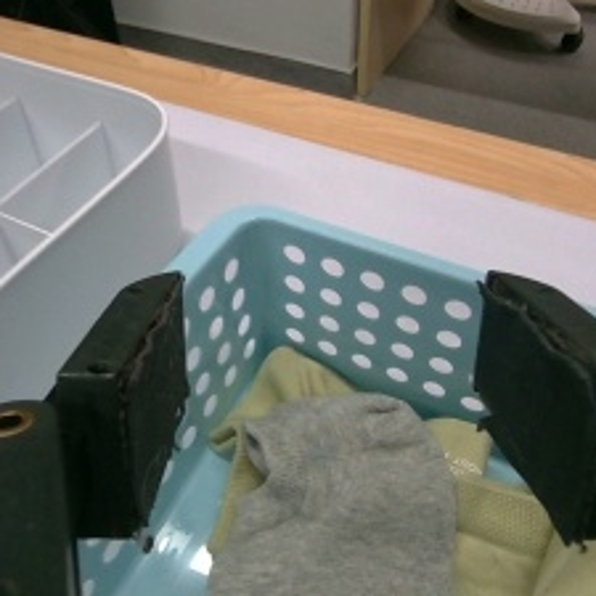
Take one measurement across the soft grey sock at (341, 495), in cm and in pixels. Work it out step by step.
True size ≈ 6.9 cm
Endpoints: (247, 495), (454, 495)
Size in pixels = 454 - 247 = 207 px
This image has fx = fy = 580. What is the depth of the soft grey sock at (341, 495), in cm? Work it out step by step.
Distance = focal length * true size / size in pixels = 580 * 6.9 / 207 = 19.3 cm
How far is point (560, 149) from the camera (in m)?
1.330
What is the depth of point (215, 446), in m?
0.227
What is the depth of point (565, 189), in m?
0.361
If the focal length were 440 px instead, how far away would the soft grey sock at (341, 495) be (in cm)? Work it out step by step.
Distance = focal length * true size / size in pixels = 440 * 6.9 / 207 = 14.7 cm
